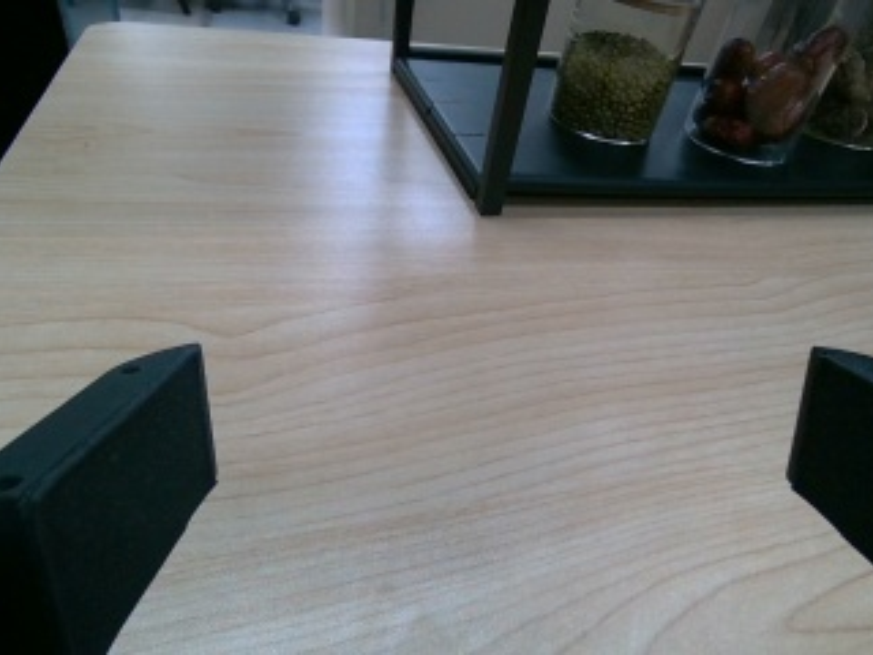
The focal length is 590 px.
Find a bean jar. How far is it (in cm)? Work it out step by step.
Location: (784, 42)
Edges: (719, 47), (822, 89)
Span in pixels = √((822 − 719)² + (89 − 47)²) = 111 px
True span ≈ 6.1 cm
Depth = focal length × true span ÷ span in pixels = 590 × 6.1 ÷ 111 = 32.4 cm
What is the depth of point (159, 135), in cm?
28.7
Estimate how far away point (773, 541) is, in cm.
15.4
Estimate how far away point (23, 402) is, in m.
0.15
